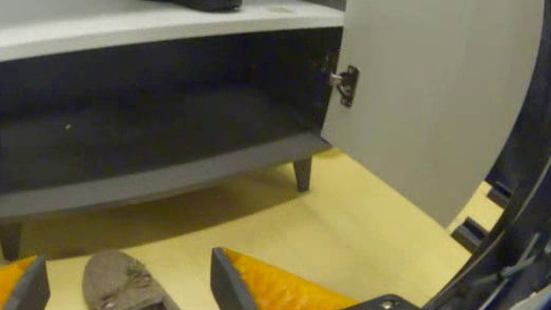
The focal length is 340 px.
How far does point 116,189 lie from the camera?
0.35 metres

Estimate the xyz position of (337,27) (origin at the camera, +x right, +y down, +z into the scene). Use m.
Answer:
(0.101, -0.190, 0.446)

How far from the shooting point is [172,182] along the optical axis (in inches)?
15.35

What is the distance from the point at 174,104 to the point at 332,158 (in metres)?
0.33

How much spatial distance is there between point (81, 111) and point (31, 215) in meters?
0.24

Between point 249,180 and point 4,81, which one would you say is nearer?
point 4,81

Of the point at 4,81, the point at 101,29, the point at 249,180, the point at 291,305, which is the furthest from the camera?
the point at 249,180

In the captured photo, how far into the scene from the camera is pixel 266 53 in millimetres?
579

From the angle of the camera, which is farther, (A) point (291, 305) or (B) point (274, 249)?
(B) point (274, 249)

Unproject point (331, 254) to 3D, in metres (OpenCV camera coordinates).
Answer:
(0.096, 0.165, 0.479)

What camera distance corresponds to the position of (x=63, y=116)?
442 millimetres

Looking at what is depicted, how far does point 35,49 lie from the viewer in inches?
8.26

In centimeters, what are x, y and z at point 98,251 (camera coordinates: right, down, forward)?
(-21.8, 15.7, 39.0)

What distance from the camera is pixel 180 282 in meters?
0.39

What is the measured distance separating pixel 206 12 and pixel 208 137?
0.22 metres

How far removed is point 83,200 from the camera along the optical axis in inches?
12.91

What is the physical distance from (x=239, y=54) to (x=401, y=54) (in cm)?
34.3

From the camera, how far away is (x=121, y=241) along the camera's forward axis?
418 mm

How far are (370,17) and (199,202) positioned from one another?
388 mm

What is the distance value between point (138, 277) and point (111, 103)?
0.33 metres

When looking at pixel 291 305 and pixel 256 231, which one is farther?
pixel 256 231

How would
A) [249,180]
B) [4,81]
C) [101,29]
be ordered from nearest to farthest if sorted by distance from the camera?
[101,29]
[4,81]
[249,180]

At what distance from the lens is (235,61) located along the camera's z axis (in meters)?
0.63
